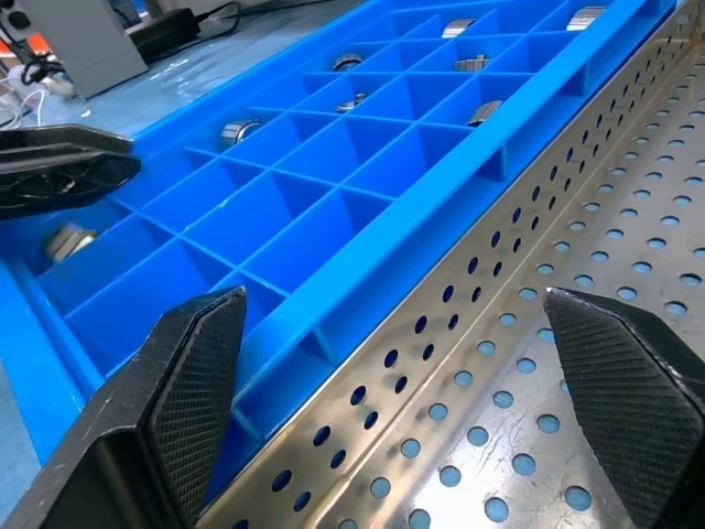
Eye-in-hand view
How far off is pixel (551, 230) from whoever took this picture? (Unit: inches) Answer in a sentence.
The distance from the camera to pixel (551, 230) comes out to 7.2 inches.
Camera distance of pixel (419, 276)? (Unit: inches) Tell me briefly.
The picture puts pixel (419, 276) at a depth of 5.0 inches.
Camera distance of pixel (630, 151)? (Unit: inches) Tell me briefly.
The distance between the lens and pixel (630, 151) is 8.2 inches.
Nearer to camera: pixel (216, 38), or pixel (203, 255)? Answer in a sentence.
Measured from the camera, the closer of pixel (216, 38) and pixel (203, 255) is pixel (203, 255).
Find the depth of pixel (483, 471). (Unit: inches) Tell me briefly.
Pixel (483, 471) sits 4.9 inches from the camera.
I'd like the distance from the camera to pixel (172, 160). (Unit: inches) Answer in a sentence.
From the viewpoint of this photo, pixel (172, 160) is 10.4 inches away.
